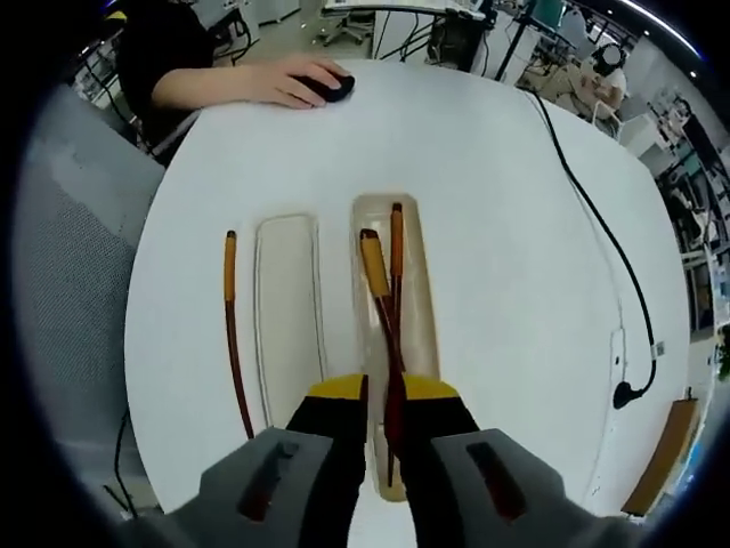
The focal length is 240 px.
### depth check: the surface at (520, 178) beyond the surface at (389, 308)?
yep

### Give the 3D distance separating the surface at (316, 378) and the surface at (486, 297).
14.7 centimetres

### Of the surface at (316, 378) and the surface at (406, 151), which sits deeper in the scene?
the surface at (406, 151)

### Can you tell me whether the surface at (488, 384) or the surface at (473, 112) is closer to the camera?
the surface at (488, 384)

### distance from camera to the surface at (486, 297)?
18.4 centimetres

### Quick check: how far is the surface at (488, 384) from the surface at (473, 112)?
32.3 centimetres

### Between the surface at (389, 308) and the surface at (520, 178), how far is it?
21.2 centimetres

